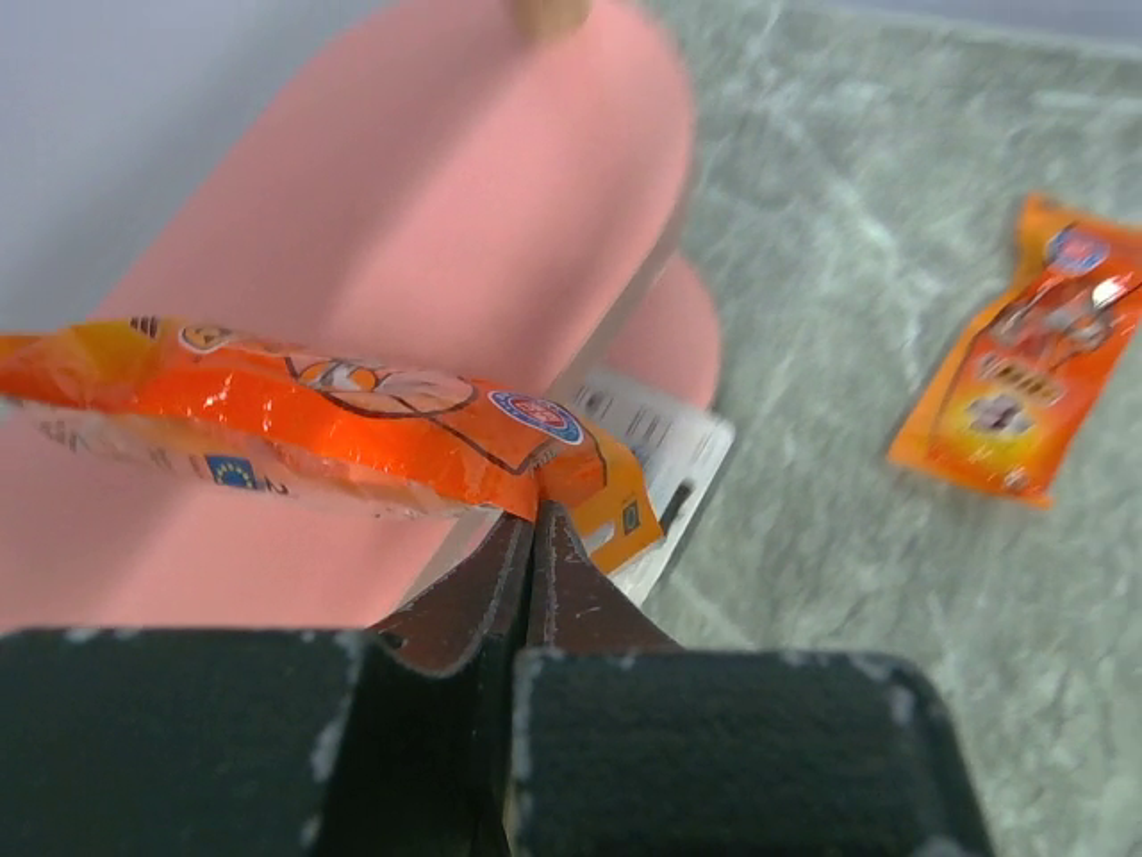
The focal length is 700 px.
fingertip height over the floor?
~23.6 cm
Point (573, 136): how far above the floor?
~19.5 cm
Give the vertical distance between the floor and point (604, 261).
~19.5 cm
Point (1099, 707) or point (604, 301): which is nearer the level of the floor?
point (1099, 707)
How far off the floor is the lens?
~37.7 cm
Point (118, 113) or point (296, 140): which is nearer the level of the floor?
point (118, 113)
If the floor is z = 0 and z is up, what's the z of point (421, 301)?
~19.5 cm
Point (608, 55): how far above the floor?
~19.5 cm
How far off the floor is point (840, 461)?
~0.0 cm
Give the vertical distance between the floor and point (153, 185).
~11.4 cm
